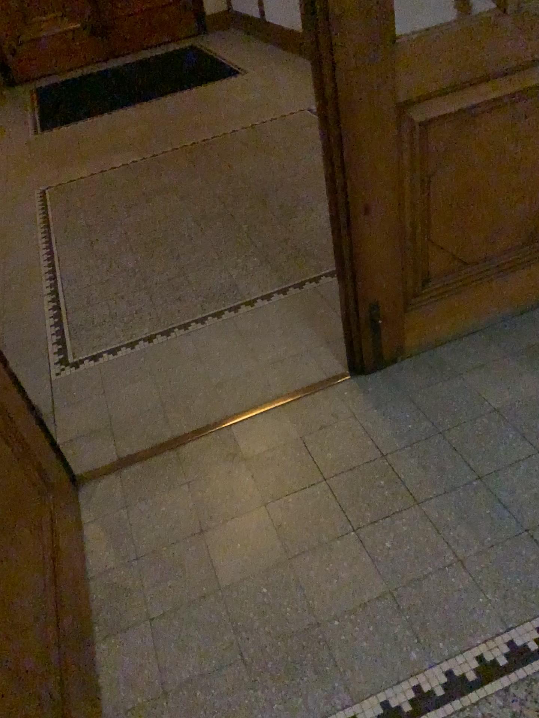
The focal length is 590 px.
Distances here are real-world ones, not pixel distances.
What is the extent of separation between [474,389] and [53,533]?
137 centimetres

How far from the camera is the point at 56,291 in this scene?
310cm

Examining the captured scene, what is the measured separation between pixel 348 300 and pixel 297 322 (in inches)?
21.6

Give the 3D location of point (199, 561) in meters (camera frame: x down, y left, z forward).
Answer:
(0.59, 0.19, 1.68)

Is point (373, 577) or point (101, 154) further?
point (101, 154)

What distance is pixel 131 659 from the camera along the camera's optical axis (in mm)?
1489

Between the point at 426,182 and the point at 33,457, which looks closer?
the point at 33,457

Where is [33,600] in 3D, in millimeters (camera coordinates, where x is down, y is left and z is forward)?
(518, 488, 1235)

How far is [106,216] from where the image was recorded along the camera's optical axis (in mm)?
3748

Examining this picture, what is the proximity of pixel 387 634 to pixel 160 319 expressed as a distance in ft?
5.62

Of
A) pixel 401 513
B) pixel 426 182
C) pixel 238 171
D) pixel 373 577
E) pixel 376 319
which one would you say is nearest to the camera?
pixel 373 577

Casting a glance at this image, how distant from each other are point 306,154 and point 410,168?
92.8 inches

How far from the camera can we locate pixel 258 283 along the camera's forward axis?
9.17ft

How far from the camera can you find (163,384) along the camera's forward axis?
2.33 metres

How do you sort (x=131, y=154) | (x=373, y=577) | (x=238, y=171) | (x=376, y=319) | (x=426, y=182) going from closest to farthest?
(x=373, y=577) < (x=426, y=182) < (x=376, y=319) < (x=238, y=171) < (x=131, y=154)

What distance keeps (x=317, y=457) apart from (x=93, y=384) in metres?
1.03

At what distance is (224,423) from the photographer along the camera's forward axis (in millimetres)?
2096

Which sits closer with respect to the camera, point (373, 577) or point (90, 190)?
point (373, 577)

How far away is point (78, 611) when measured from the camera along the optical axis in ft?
4.78

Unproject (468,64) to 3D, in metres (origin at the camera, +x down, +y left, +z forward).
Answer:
(-0.79, -0.55, 1.63)

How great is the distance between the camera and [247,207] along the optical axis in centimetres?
347

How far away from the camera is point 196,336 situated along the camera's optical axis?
2551mm

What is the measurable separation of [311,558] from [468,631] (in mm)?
429
